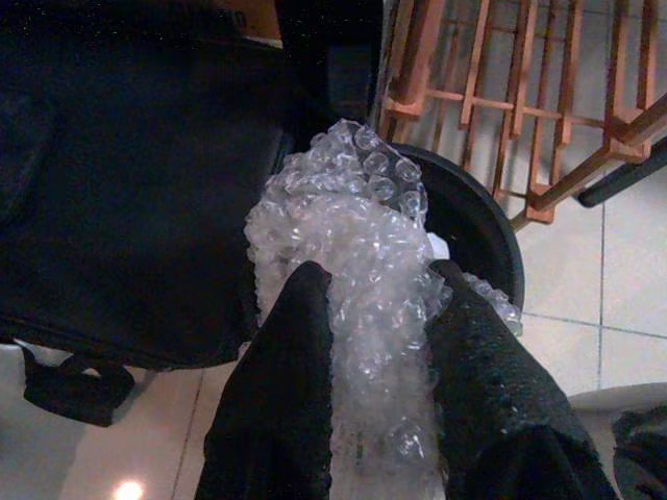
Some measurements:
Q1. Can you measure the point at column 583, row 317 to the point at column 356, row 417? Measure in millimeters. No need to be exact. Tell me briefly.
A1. Approximately 633 mm.

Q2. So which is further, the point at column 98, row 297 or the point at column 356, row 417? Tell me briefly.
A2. the point at column 98, row 297

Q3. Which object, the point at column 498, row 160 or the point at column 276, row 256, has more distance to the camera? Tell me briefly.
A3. That's the point at column 498, row 160.

